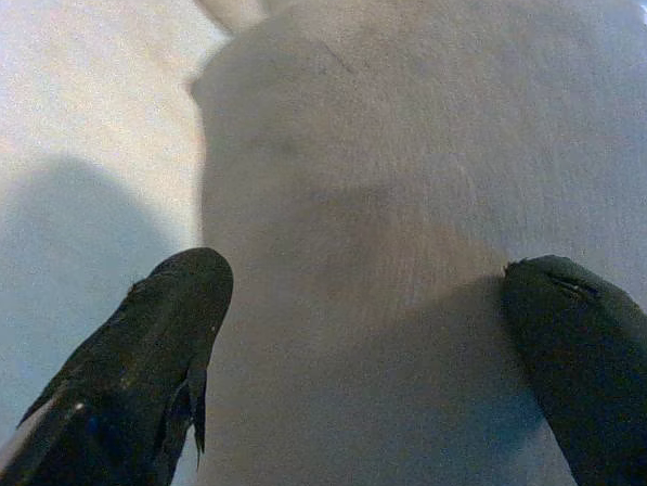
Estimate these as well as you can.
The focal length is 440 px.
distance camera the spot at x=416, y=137 116 mm.
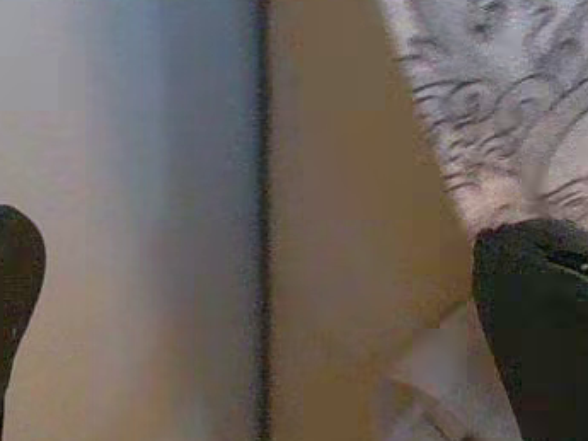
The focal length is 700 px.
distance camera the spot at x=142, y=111 349 mm.
